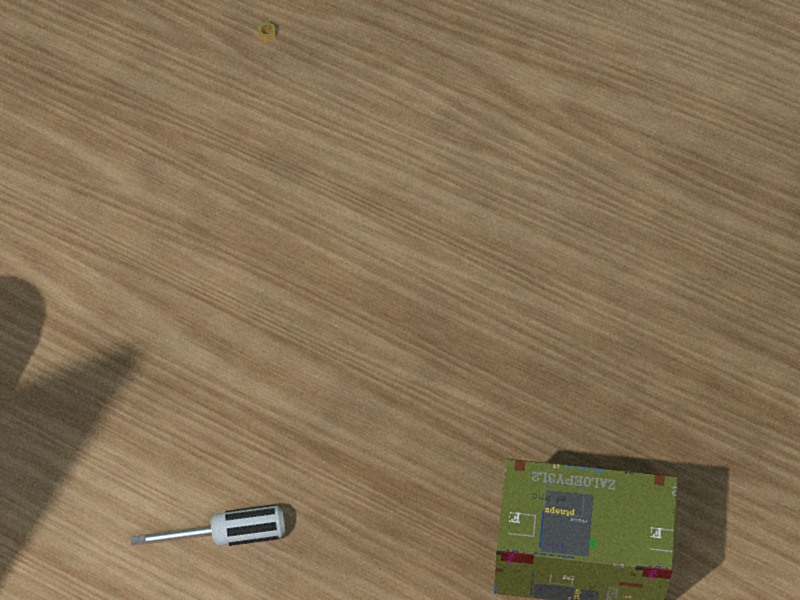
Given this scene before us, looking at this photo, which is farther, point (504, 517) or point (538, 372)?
point (538, 372)

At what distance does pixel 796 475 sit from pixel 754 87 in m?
0.317

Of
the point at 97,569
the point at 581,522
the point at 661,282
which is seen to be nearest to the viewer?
the point at 581,522

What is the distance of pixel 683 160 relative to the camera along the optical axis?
4.453ft

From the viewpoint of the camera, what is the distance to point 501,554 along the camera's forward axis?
3.725 ft

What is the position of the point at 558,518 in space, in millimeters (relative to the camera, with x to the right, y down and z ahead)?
(98, 135, 1141)

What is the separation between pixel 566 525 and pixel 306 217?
33.2 cm

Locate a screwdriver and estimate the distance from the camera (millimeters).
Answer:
[229, 528], 1203 millimeters

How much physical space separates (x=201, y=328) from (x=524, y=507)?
0.288 meters

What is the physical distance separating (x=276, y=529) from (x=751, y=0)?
0.566m

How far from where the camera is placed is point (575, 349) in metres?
1.284

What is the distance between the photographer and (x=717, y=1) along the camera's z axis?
1.427m

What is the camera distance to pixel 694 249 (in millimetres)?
1320

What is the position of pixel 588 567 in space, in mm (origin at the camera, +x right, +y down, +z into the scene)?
(116, 165, 1136)

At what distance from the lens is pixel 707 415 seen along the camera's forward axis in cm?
125.7

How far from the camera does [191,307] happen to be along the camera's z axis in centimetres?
130.8

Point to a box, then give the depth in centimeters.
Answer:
(584, 533), 113.6 centimeters

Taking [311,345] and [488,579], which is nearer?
[488,579]

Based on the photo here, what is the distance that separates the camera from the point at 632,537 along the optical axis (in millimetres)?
1134
